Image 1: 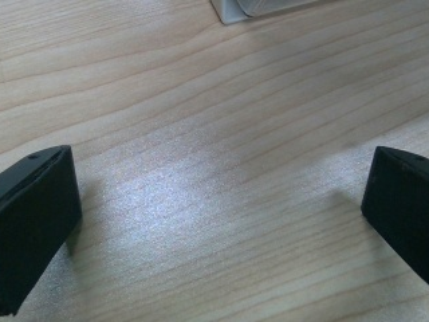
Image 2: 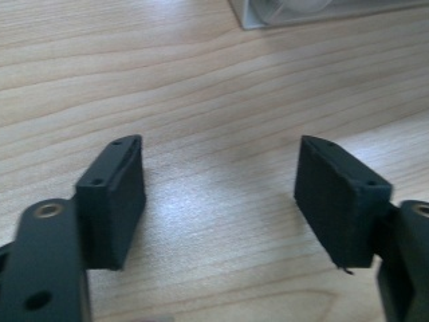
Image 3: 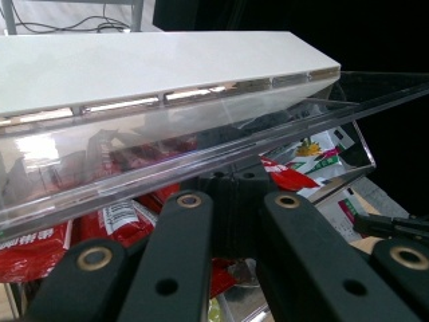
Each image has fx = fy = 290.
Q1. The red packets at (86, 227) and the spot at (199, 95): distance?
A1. 10.0 centimeters

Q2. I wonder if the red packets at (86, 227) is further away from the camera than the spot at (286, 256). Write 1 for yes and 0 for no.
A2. 1

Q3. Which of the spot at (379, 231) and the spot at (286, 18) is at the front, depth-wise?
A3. the spot at (379, 231)

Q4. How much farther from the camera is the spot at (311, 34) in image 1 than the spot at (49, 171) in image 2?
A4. 2.2 centimeters

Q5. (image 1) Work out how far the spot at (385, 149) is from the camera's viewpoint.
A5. 8.2 centimeters

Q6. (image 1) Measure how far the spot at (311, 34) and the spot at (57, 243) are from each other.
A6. 12.8 centimeters

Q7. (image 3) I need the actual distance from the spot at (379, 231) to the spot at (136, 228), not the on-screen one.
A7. 35.1 centimeters

